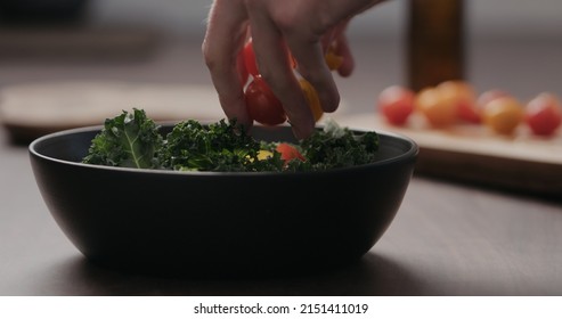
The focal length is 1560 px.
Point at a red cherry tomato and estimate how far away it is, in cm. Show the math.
Location: (263, 104)
Opposite edges: (250, 82), (277, 124)
Apparent size = √((277 − 250)² + (124 − 82)²) = 50 px
Actual size ≈ 2.6 cm
Distance = focal length × actual size / apparent size = 1560 × 2.6 / 50 = 81.1 cm
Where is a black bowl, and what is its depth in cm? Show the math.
Location: (221, 211)
Opposite edges: (47, 204), (396, 211)
Apparent size = √((396 − 47)² + (211 − 204)²) = 349 px
Actual size ≈ 16.7 cm
Distance = focal length × actual size / apparent size = 1560 × 16.7 / 349 = 74.6 cm
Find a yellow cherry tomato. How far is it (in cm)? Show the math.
Location: (503, 115)
Opposite edges: (483, 117), (523, 112)
Apparent size = √((523 − 483)² + (117 − 112)²) = 40 px
Actual size ≈ 3.0 cm
Distance = focal length × actual size / apparent size = 1560 × 3.0 / 40 = 117.0 cm
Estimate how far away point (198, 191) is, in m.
0.726
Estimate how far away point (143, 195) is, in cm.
73.3
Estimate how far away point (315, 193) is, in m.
0.734
